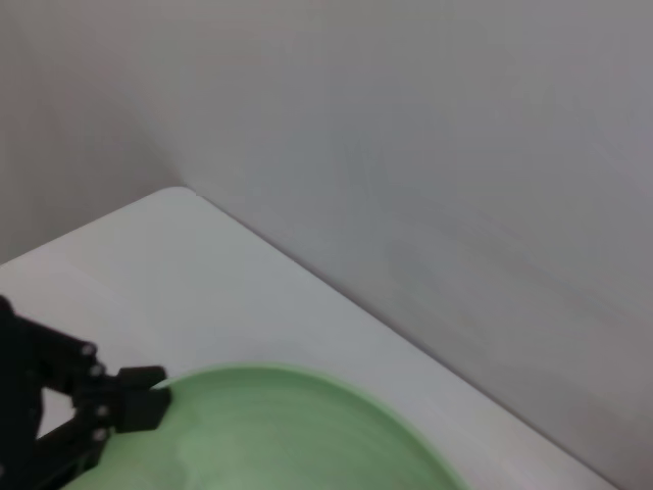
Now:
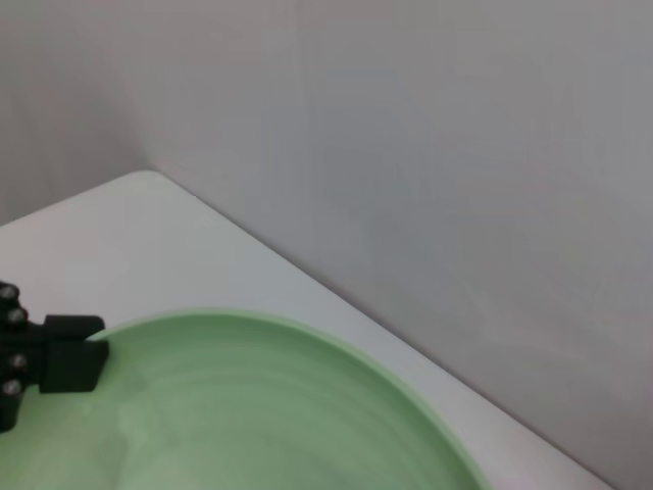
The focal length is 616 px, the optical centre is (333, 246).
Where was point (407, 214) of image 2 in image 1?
[429, 235]
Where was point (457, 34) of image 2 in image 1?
[476, 77]
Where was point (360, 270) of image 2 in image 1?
[384, 283]
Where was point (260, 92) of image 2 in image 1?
[287, 118]
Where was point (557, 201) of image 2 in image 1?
[571, 230]
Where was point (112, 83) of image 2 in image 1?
[142, 103]
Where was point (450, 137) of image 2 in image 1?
[469, 168]
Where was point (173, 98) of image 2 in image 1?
[202, 120]
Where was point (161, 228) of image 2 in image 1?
[193, 241]
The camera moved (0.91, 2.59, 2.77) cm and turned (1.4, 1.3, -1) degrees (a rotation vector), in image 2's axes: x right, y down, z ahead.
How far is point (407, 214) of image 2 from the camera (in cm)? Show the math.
In image 1: (429, 235)
Lens distortion: small
With the camera's turn undone = (429, 235) rotated by (-1.4, -1.3, 1) degrees = (415, 252)
Parallax in y = 252 - 214 = 38 px
Pixels from centre = 252 - 246 = 6 px
Depth = (focal length * move down - pixels from centre * move ahead) / parallax = (616 * 2.59 - 6 * 2.77) / 38 = (1595.44 - 16.62) / 38 = 1578.82 / 38 = 41.5 cm
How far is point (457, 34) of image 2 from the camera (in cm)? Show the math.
In image 1: (476, 77)
Lens distortion: small
With the camera's turn undone = (476, 77) rotated by (-1.4, -1.3, 1) degrees = (463, 96)
Parallax in y = 96 - 34 = 62 px
Pixels from centre = 96 - 246 = -150 px
Depth = (focal length * move down - pixels from centre * move ahead) / parallax = (616 * 2.59 - (-150) * 2.77) / 62 = (1595.44 - (-415.5)) / 62 = 2010.94 / 62 = 32.4 cm
